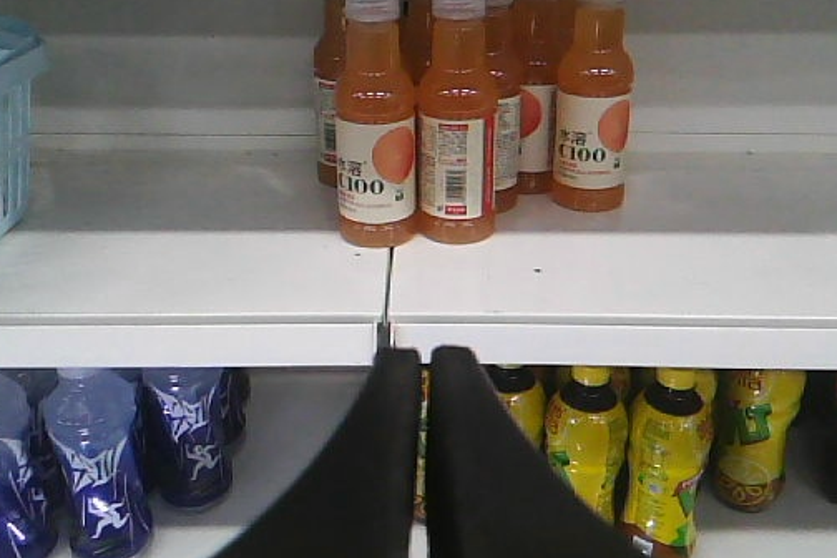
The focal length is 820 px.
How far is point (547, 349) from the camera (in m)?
0.56
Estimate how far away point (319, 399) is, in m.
0.95
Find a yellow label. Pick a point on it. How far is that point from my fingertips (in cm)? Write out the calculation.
Where the fingertips would meet: pixel (425, 407), depth ≈ 12.0 cm
Yellow label: pixel (668, 447), depth ≈ 67.2 cm
Ahead = object depth - fingertip depth = 67.2 - 12.0 = 55.2 cm
Right of the fingertips ≈ 19.8 cm
Down from the fingertips ≈ 17.0 cm
Total distance = sqrt(ahead^2 + right^2 + down^2) = sqrt(55.2^2 + 19.8^2 + 17.0^2) = 61.1 cm
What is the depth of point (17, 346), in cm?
55.7
